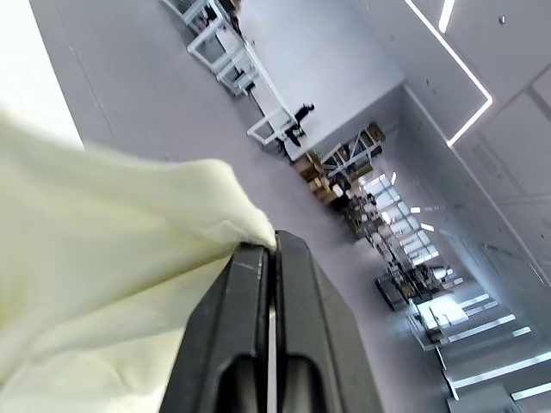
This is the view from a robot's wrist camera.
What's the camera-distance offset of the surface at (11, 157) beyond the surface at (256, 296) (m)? About 0.070 metres.
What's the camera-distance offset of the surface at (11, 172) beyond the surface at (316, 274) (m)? About 0.069 metres.
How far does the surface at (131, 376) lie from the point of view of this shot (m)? Maybe 0.130 metres.
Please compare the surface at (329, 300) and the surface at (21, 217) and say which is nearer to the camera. Pretty sure it's the surface at (329, 300).
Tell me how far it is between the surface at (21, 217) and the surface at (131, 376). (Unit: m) I get 0.106 metres.
